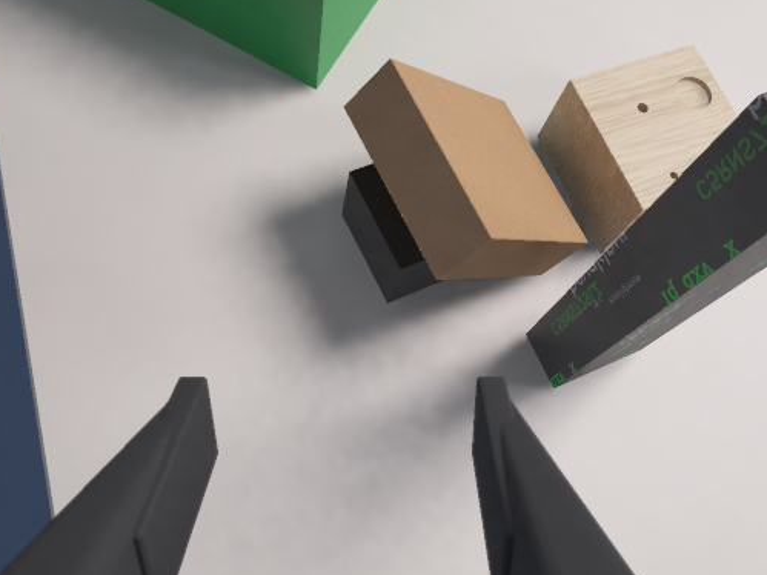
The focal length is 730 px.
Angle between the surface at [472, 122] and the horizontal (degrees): 40
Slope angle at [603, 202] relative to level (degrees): 90
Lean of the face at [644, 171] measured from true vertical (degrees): 90
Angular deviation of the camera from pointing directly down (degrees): 24
